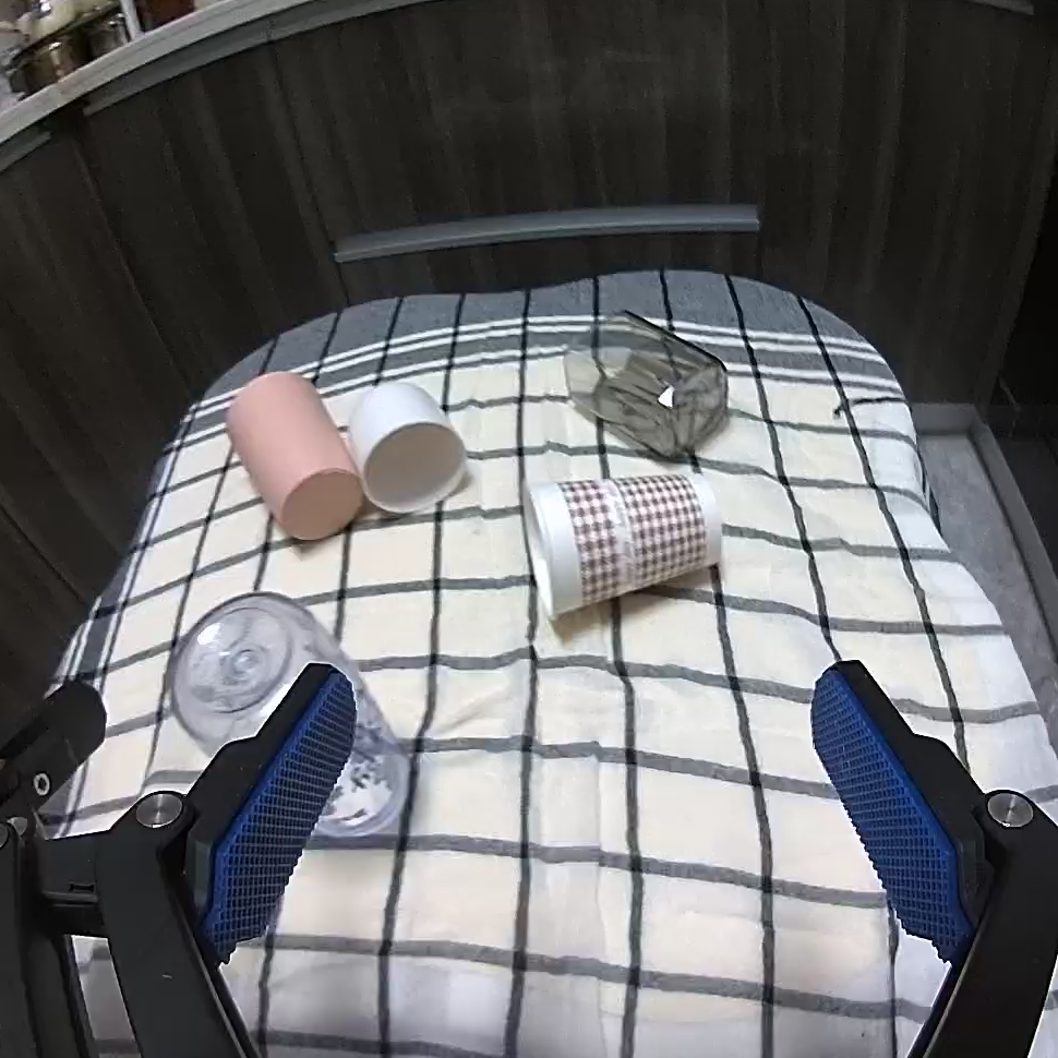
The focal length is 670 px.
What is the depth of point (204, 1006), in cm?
4.3
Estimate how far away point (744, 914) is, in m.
0.239
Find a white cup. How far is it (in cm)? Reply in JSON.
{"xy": [406, 447], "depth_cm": 39.3}
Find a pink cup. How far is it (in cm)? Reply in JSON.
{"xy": [285, 437], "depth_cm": 39.4}
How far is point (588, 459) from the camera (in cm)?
44.2
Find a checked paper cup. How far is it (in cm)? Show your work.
Pixel: (600, 536)
Endpoints: (609, 480), (638, 586)
Apparent size = √((638 − 609)² + (586 − 480)²) = 110 px
Actual size ≈ 5.5 cm
Distance = focal length × actual size / apparent size = 670 × 5.5 / 110 = 33.5 cm
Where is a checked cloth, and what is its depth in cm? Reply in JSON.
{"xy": [624, 935], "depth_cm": 23.9}
